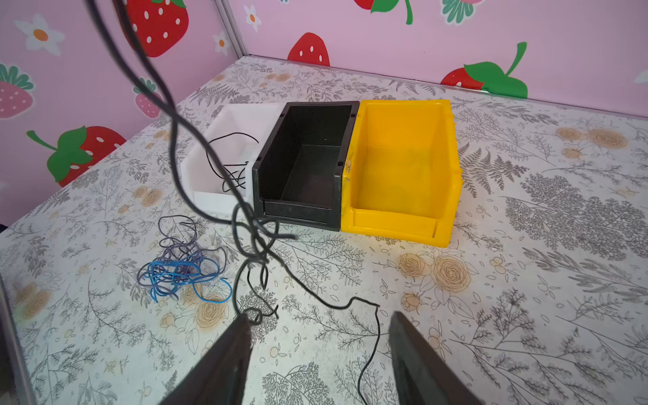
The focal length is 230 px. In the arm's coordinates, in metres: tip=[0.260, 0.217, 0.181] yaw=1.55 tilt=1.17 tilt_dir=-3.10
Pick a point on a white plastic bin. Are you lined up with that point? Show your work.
White plastic bin: pixel (248, 118)
Where the gripper would land, going straight down: (346, 367)
Gap right in the picture ≈ -0.142 m
Gap up in the picture ≈ 0.343 m
Picture right, in the arm's axes = (cos(yaw), sin(yaw)) = (cos(1.55), sin(1.55)) = (0.021, 1.000)
Picture up, in the arm's axes = (-sin(yaw), cos(yaw)) = (-1.000, 0.021)
Move = gap right × picture right + gap up × picture up = -0.142 × (0.021, 1.000) + 0.343 × (-1.000, 0.021) = (-0.346, -0.135) m
New position = tip + move = (0.260, 0.217) + (-0.346, -0.135) = (-0.086, 0.082) m
Length of the move = √((-0.346)² + (-0.135)²) = 0.371 m
Lined up (within 0.02 m)? 0.371 ≥ 0.02, so no
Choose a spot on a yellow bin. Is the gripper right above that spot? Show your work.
Yellow bin: pixel (401, 176)
Where the gripper would land, going straight down: (346, 367)
Gap right in the picture ≈ 0.103 m
Gap up in the picture ≈ 0.217 m
Picture right, in the arm's axes = (cos(yaw), sin(yaw)) = (cos(1.55), sin(1.55)) = (0.021, 1.000)
Picture up, in the arm's axes = (-sin(yaw), cos(yaw)) = (-1.000, 0.021)
Move = gap right × picture right + gap up × picture up = 0.103 × (0.021, 1.000) + 0.217 × (-1.000, 0.021) = (-0.215, 0.108) m
New position = tip + move = (0.260, 0.217) + (-0.215, 0.108) = (0.045, 0.325) m
Length of the move = √((-0.215)² + 0.108²) = 0.241 m
Lined up (within 0.02 m)? 0.241 ≥ 0.02, so no
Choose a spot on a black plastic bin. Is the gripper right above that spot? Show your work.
Black plastic bin: pixel (298, 167)
Where the gripper would land, going straight down: (346, 367)
Gap right in the picture ≈ -0.060 m
Gap up in the picture ≈ 0.265 m
Picture right, in the arm's axes = (cos(yaw), sin(yaw)) = (cos(1.55), sin(1.55)) = (0.021, 1.000)
Picture up, in the arm's axes = (-sin(yaw), cos(yaw)) = (-1.000, 0.021)
Move = gap right × picture right + gap up × picture up = -0.060 × (0.021, 1.000) + 0.265 × (-1.000, 0.021) = (-0.266, -0.054) m
New position = tip + move = (0.260, 0.217) + (-0.266, -0.054) = (-0.006, 0.163) m
Length of the move = √((-0.266)² + (-0.054)²) = 0.271 m
Lined up (within 0.02 m)? 0.271 ≥ 0.02, so no
